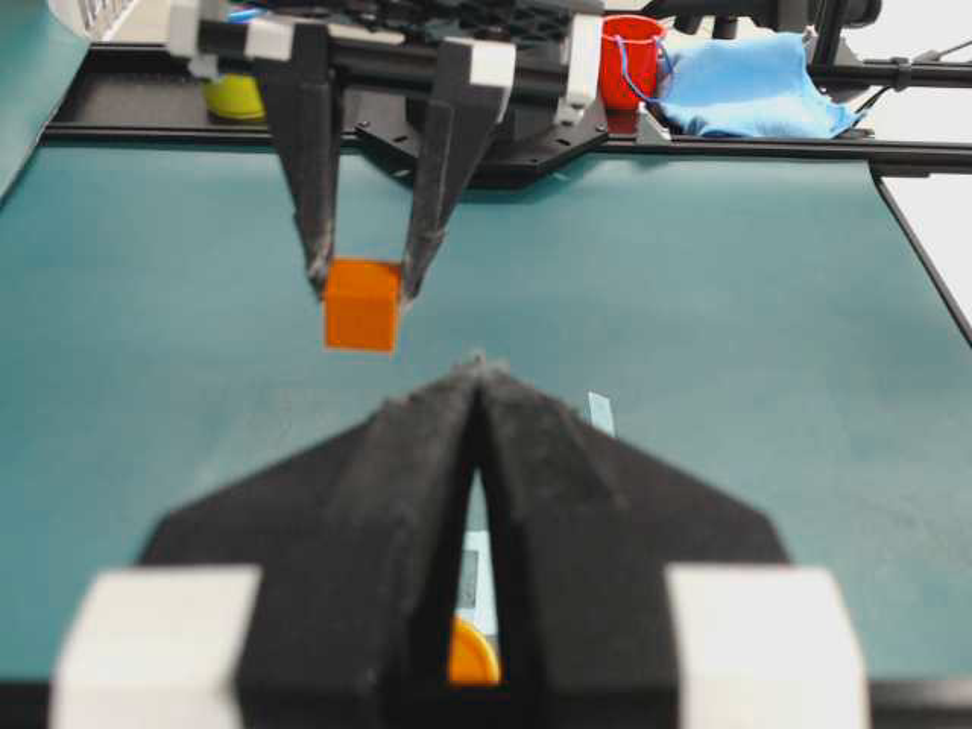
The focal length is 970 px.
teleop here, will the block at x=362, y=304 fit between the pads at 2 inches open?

Yes.

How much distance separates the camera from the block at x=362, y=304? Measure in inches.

Around 10.9 inches.

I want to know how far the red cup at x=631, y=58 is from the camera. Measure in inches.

Around 35.1 inches.

